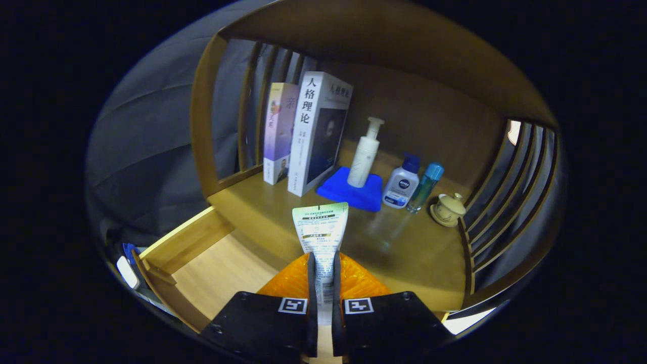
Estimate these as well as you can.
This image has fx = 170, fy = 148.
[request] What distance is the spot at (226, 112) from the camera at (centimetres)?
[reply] 59 cm.
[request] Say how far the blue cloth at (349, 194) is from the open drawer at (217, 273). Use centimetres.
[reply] 34 cm.
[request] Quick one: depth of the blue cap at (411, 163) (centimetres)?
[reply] 29 cm.
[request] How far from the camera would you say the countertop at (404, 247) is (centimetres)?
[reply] 26 cm.
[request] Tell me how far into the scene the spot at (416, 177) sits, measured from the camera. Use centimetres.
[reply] 30 cm.
